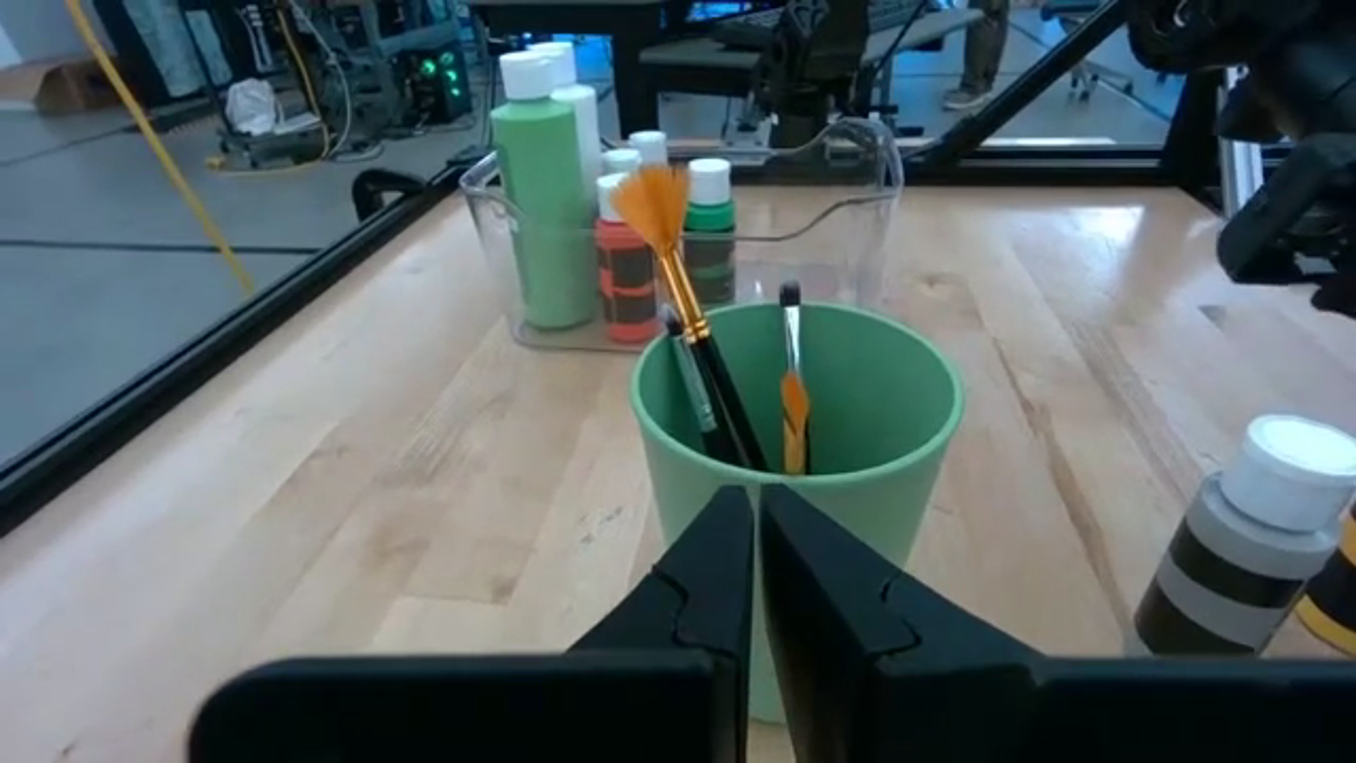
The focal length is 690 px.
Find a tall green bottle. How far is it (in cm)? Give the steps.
Location: (534, 119)
Edge pixels: (521, 53), (570, 324)
Apparent span = √((570 - 521)² + (324 - 53)²) = 275 px
Real span ≈ 15.9 cm
Depth = focal length × real span / apparent span = 690 × 15.9 / 275 = 39.9 cm
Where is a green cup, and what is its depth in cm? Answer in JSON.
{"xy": [882, 382], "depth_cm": 20.8}
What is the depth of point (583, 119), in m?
0.43
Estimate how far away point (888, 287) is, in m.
0.50
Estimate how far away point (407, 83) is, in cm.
454.0
